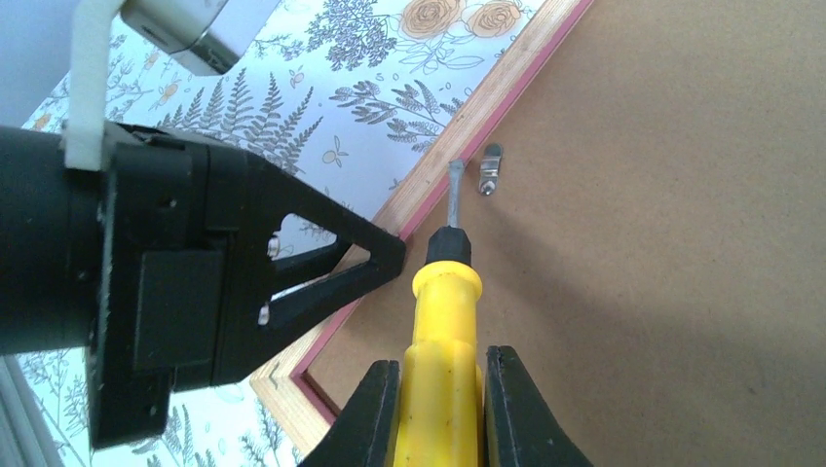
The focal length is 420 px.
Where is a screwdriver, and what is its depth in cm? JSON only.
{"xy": [439, 399], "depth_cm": 8.4}
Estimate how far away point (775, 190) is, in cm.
13.5
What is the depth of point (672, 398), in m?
0.12
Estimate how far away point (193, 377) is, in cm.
10.8
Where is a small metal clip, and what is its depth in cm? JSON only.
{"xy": [491, 158], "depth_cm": 17.8}
